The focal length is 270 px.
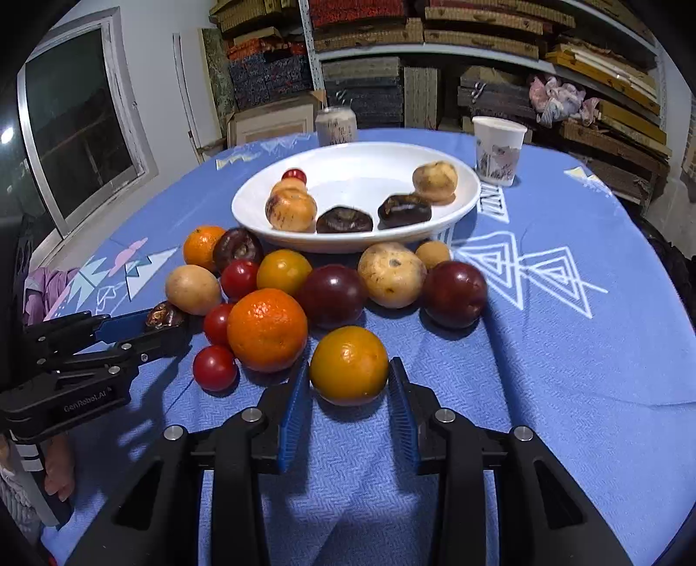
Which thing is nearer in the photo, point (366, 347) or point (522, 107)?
point (366, 347)

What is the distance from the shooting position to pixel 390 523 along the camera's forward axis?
0.280ft

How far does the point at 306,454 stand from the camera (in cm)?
11.4

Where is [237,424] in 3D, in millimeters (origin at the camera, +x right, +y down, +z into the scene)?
(-34, 38, 69)

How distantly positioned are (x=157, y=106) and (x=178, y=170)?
41.9 centimetres

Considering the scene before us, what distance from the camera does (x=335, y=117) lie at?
0.337 m

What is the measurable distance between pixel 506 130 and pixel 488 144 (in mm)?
32

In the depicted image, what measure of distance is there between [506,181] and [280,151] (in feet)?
1.435

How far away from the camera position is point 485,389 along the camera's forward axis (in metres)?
0.125

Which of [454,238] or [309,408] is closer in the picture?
[309,408]

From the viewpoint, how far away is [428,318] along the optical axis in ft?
0.538

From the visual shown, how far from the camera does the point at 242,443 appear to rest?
6.2cm

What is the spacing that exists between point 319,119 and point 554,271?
0.373 meters

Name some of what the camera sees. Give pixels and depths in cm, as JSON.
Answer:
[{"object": "blue patterned cloth", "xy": [566, 348], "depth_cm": 12.7}]

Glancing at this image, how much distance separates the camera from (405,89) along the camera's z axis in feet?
3.209

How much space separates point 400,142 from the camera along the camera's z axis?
42.8 cm

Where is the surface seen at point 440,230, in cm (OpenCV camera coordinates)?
(6.7, -5.0, 18.7)
